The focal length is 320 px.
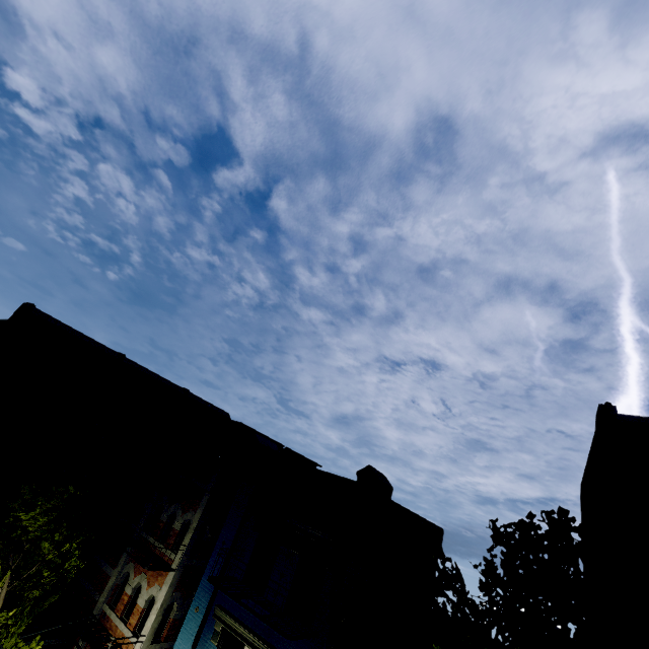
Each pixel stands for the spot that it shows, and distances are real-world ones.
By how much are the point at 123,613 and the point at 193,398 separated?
1248cm

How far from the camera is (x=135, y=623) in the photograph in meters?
11.5

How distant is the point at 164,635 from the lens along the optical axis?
11.6 meters

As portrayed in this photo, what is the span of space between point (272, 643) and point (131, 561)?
24.9 ft

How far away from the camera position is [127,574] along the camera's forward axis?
13078 millimetres

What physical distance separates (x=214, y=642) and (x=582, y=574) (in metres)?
10.2

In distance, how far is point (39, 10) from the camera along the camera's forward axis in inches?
2854

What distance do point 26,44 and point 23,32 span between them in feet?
6.37

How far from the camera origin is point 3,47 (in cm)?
7231

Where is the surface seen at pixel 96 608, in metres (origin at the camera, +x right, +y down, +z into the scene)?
(-8.75, 10.93, 12.47)

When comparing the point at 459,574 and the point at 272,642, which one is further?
the point at 272,642

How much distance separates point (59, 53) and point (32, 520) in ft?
373

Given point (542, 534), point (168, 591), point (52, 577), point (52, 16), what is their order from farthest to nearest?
1. point (52, 16)
2. point (168, 591)
3. point (52, 577)
4. point (542, 534)

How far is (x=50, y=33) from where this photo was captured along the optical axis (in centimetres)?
7556

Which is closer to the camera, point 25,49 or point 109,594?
point 109,594

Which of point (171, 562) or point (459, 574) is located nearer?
point (459, 574)

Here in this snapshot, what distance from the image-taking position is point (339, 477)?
10.1m

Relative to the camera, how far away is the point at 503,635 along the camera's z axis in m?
5.36

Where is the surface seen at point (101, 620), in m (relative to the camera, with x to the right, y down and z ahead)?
(-8.42, 11.18, 12.27)

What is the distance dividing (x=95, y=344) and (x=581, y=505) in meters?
25.1

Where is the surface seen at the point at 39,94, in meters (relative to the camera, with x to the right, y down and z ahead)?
(-70.21, -56.49, 79.81)

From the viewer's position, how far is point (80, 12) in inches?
3007

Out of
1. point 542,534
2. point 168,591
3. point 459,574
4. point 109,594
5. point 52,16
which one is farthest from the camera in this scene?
point 52,16
